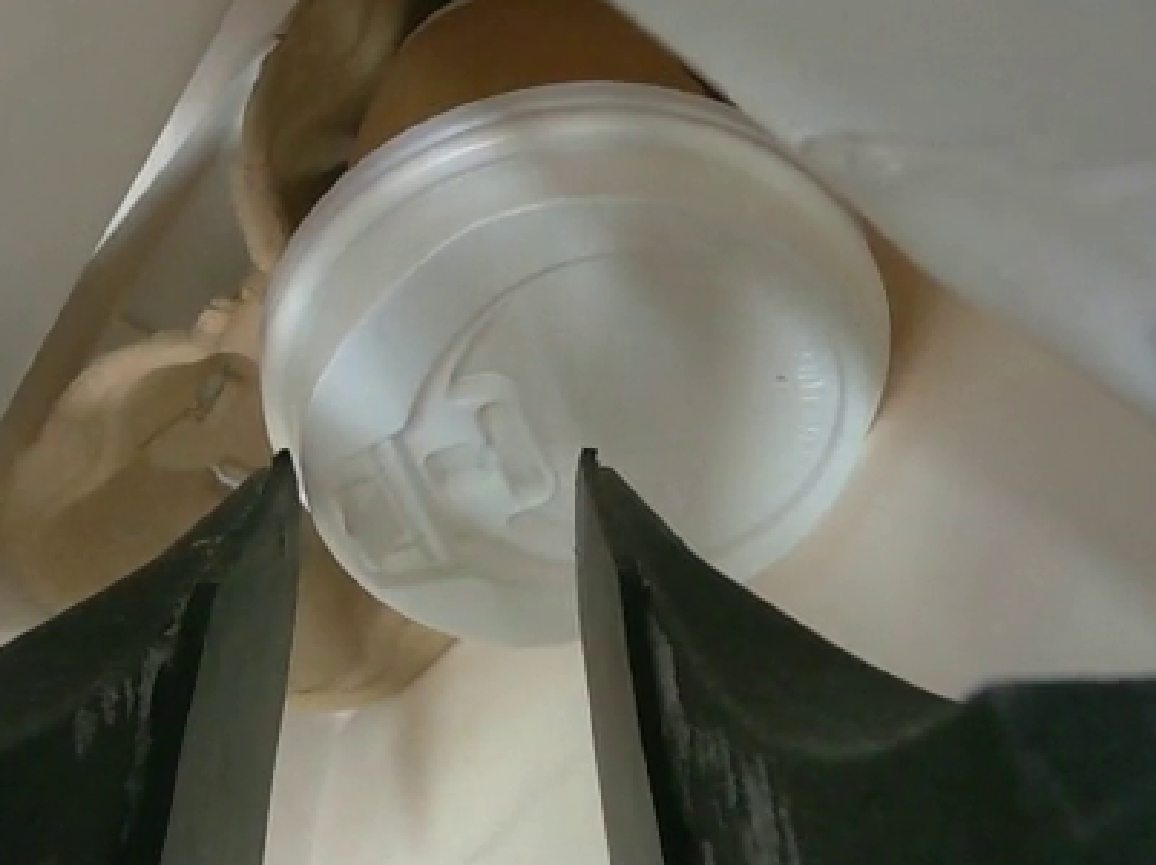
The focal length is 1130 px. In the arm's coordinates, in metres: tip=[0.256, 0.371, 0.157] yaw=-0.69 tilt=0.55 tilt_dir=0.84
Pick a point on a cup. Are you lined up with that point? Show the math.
Cup: pixel (576, 363)
Going straight down, the gripper lands at: (436, 462)
Gap right in the picture ≈ 0.019 m
Gap up in the picture ≈ 0.015 m
Picture right, in the arm's axes = (cos(yaw), sin(yaw)) = (cos(-0.69), sin(-0.69)) = (0.771, -0.637)
Picture up, in the arm's axes = (-sin(yaw), cos(yaw)) = (0.637, 0.771)
Move = gap right × picture right + gap up × picture up = 0.019 × (0.771, -0.637) + 0.015 × (0.637, 0.771) = (0.024, -0.001) m
Goal = tip + move = (0.256, 0.371) + (0.024, -0.001) = (0.280, 0.370) m
Length of the move = √(0.024² + (-0.001)²) = 0.024 m
Lined up (within 0.02 m)? 0.024 ≥ 0.02, so no
